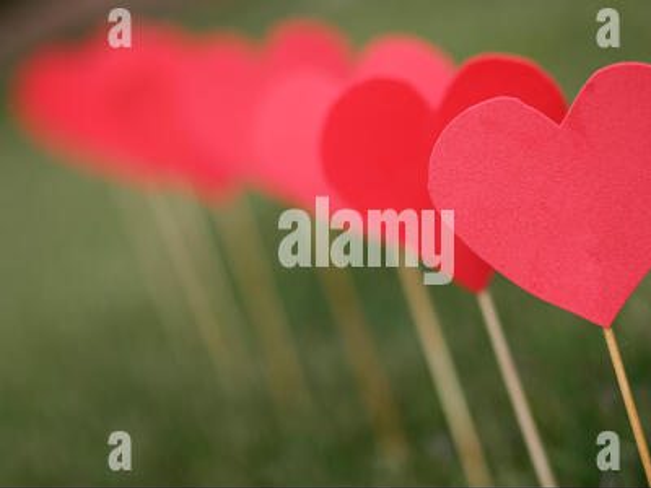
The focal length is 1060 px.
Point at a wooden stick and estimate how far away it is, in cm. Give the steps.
Position in the image: (264, 305)
Endpoints: (231, 209), (298, 405)
Size in the image = √((298 − 231)² + (405 − 209)²) = 207 px
Real size ≈ 12.3 cm
Depth = focal length × real size / size in the image = 1060 × 12.3 / 207 = 63.0 cm
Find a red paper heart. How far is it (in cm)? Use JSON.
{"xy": [576, 184], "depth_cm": 29.8}
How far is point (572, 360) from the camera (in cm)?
44.4
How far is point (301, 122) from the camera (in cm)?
37.3
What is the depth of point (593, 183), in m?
0.298
